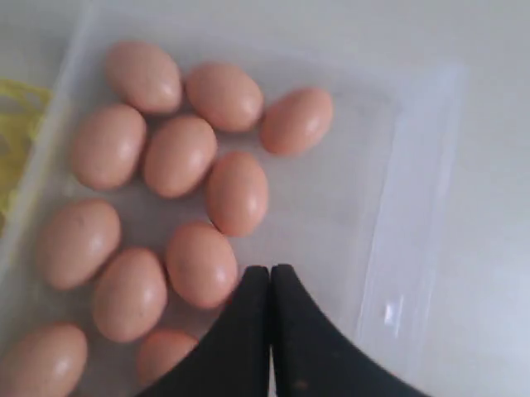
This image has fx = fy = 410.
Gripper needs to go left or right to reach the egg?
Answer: left
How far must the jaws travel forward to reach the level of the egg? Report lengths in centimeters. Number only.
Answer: 10.5
